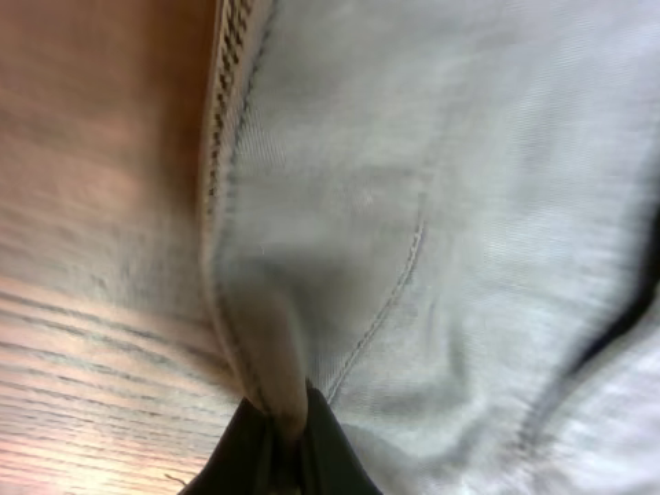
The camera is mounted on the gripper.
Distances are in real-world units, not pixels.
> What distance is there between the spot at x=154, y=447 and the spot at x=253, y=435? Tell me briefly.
My estimate is 8.6 cm.
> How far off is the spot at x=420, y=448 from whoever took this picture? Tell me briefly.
I'd say 16.7 cm.
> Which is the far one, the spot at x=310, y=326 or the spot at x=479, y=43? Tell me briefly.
Farther: the spot at x=310, y=326
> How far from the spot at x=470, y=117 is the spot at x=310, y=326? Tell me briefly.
That's roughly 7.0 cm.
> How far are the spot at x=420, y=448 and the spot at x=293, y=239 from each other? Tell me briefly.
The distance is about 10.0 cm.
